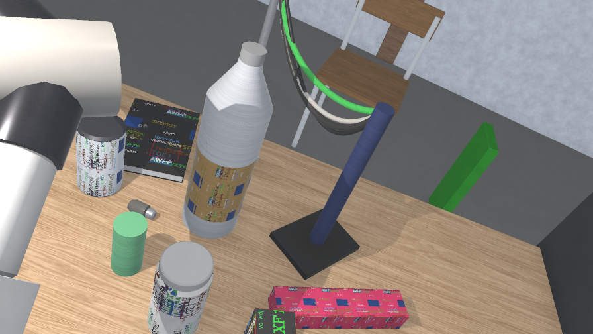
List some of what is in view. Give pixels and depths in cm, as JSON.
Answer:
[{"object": "jar", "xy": [180, 288], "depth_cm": 49.0}, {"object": "box", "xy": [341, 307], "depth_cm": 64.5}, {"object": "can", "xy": [100, 155], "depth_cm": 64.0}, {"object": "cylinder", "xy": [128, 243], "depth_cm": 57.1}]

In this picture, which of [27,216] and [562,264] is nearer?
[27,216]

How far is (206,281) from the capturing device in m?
0.50

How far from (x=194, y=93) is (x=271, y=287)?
81.22 inches

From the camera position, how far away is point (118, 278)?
0.61 meters

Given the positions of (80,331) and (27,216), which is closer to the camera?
(27,216)

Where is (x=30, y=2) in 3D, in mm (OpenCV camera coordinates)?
(-188, -116, 321)

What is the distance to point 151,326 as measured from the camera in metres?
0.56

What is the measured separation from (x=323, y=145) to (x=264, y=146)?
5.547 ft

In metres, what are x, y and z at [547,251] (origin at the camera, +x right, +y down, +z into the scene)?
(0.502, 0.169, 0.911)

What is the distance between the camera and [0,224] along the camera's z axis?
275 millimetres

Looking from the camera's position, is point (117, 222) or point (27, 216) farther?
point (117, 222)

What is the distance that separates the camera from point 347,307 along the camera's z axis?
64.8cm

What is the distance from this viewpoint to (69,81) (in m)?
0.31

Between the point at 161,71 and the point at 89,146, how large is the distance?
2122mm

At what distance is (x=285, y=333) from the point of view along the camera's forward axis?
1.435 feet

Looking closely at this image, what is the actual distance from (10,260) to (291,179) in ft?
1.99

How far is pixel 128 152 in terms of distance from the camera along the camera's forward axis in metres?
0.77
